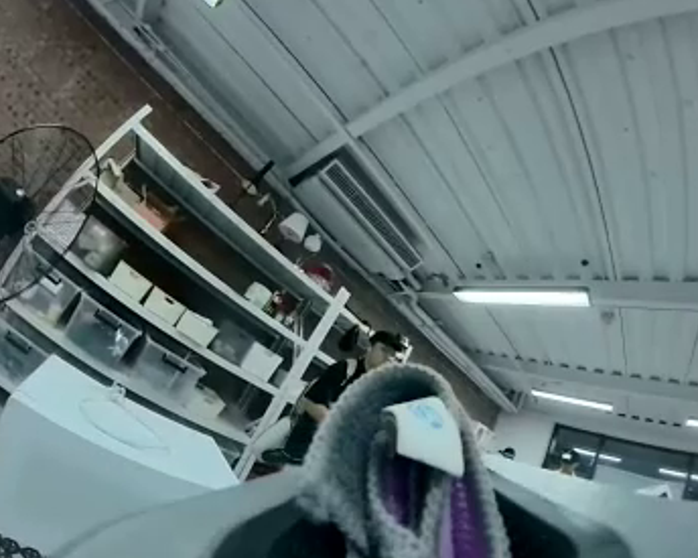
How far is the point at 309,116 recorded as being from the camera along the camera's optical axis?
7.956ft

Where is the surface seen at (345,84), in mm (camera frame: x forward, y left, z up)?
(1975, 64, 1336)

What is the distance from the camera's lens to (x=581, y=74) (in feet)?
3.592

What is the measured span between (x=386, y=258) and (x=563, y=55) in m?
2.220

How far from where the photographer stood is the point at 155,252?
2354mm

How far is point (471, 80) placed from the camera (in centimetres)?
148.9

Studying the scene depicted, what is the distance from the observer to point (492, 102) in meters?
1.520

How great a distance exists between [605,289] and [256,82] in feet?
10.768

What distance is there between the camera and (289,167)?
9.404 ft

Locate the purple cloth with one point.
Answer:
(414, 518)

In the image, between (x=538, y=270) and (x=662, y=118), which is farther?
(x=538, y=270)

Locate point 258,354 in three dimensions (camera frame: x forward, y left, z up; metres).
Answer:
(2.159, 0.650, -0.521)

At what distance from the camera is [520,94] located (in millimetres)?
1381

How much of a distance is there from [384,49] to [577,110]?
1.143m

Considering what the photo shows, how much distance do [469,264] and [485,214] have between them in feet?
2.415

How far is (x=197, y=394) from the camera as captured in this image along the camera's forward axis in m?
1.968

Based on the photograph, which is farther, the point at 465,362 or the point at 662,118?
the point at 465,362

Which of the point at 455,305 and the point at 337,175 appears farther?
the point at 455,305
